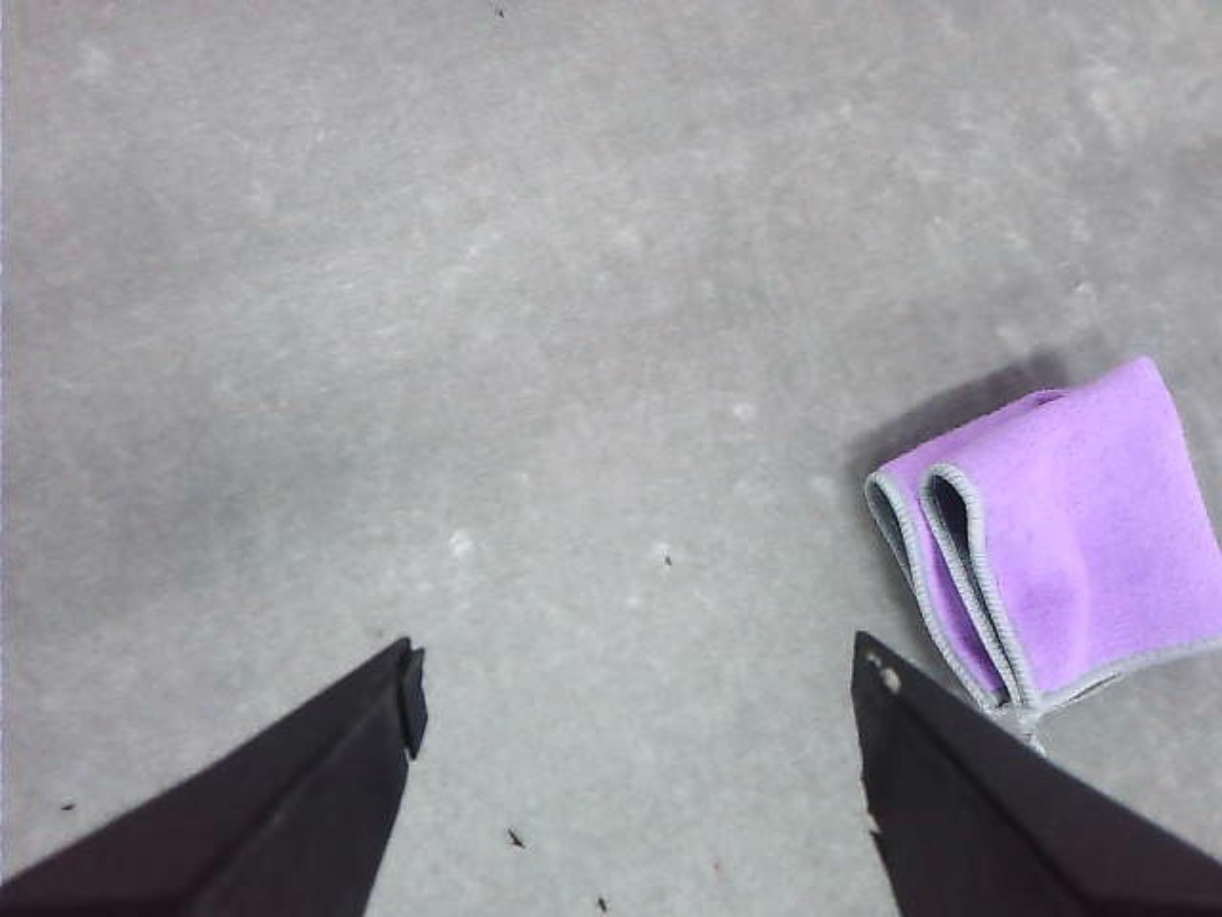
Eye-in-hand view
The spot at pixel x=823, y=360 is 0 cm above the floor.
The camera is 34 cm above the floor.
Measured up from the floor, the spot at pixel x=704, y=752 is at 0 cm.
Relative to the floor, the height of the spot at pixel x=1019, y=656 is 3 cm.
